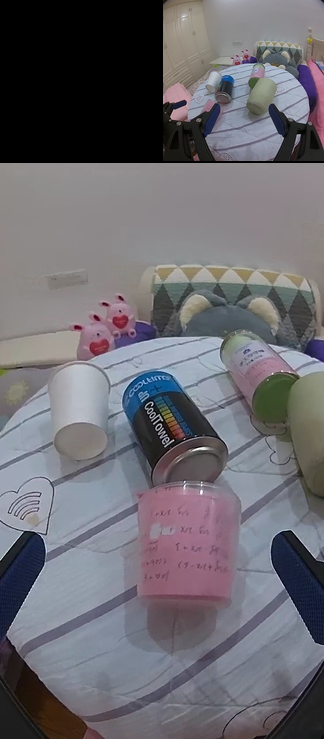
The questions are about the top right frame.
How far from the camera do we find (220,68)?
126.3cm

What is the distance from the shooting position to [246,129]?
0.183 m

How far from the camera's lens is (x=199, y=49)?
165.0cm

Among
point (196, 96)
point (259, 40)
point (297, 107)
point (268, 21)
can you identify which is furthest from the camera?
point (259, 40)

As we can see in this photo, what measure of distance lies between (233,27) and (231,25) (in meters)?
0.064

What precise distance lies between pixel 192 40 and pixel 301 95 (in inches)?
84.58

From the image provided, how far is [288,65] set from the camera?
78.6cm

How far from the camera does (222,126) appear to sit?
0.653 feet

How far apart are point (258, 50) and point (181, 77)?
5.719 feet

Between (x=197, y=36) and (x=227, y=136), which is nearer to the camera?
(x=227, y=136)

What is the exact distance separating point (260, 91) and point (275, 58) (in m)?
0.775

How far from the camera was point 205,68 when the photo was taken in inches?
76.98

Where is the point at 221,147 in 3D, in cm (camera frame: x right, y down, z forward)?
(-5.9, 17.7, 13.9)

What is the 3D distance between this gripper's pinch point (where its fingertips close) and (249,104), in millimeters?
79

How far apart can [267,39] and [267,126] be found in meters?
1.239

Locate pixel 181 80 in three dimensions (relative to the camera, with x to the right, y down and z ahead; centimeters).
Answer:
(-146.2, -2.6, 137.3)

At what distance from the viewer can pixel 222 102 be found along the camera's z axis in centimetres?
27.2

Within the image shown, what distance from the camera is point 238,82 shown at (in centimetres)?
38.4

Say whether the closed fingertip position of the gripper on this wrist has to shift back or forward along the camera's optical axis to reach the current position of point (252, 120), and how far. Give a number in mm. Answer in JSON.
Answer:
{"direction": "forward", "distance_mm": 75}

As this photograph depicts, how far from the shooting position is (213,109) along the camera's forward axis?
0.309 feet

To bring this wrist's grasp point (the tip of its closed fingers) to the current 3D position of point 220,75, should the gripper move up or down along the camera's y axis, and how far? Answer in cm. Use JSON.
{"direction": "up", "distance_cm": 6.8}

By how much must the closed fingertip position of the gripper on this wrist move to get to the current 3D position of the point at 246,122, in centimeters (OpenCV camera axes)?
(0.5, 8.0, 7.5)

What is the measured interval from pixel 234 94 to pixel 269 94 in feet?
0.503

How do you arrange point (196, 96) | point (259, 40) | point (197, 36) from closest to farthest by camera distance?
point (196, 96) < point (259, 40) < point (197, 36)

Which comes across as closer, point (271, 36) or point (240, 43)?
point (271, 36)

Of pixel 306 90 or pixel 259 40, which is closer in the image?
pixel 306 90

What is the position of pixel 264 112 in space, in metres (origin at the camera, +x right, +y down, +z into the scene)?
(0.060, 0.091, 0.198)
